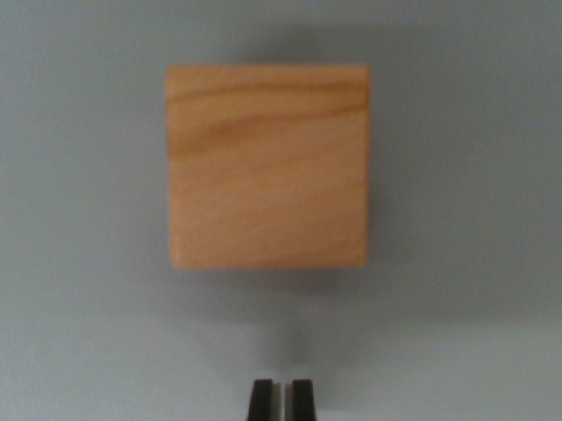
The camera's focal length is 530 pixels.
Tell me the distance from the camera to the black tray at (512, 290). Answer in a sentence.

I'd need a view that shows the black tray, and this one doesn't.

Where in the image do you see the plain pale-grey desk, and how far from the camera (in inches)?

(79, 263), 6.2 inches

